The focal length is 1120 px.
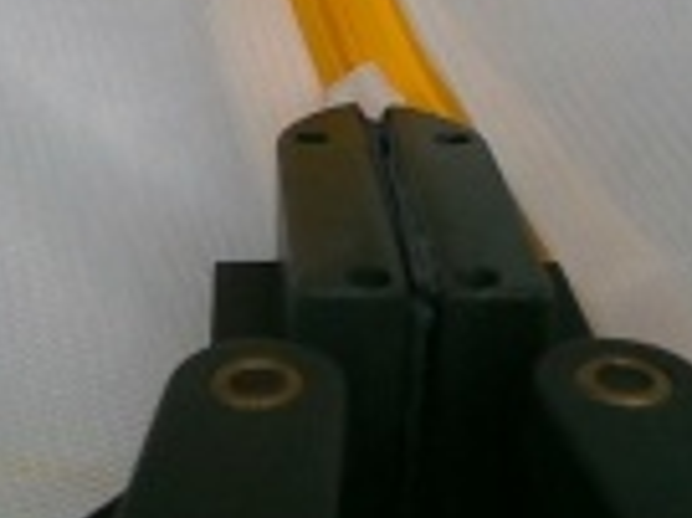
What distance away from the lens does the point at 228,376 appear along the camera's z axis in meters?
0.071

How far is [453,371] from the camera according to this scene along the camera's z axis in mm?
78

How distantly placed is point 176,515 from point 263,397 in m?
0.012

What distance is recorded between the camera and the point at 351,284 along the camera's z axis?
78 mm

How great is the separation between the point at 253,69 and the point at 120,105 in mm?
14

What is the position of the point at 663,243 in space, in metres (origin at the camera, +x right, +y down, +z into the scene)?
(0.032, -0.002, 0.117)

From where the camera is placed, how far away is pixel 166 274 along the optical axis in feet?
0.346

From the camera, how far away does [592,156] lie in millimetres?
120

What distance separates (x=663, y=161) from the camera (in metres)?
0.125

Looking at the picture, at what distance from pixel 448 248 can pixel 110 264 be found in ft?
0.126

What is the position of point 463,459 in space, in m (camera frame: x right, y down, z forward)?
(0.008, 0.014, 0.080)

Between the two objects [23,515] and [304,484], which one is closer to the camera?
[304,484]

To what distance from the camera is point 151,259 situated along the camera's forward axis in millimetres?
106

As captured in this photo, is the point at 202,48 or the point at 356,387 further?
the point at 202,48

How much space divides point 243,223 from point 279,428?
45mm

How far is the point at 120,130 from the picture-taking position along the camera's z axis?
11.1cm

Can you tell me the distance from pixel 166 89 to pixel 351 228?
1.55 inches

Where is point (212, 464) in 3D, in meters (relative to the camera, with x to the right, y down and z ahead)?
(-0.007, 0.011, 0.063)

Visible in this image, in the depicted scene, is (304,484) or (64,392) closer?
(304,484)

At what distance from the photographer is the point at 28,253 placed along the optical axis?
0.123m
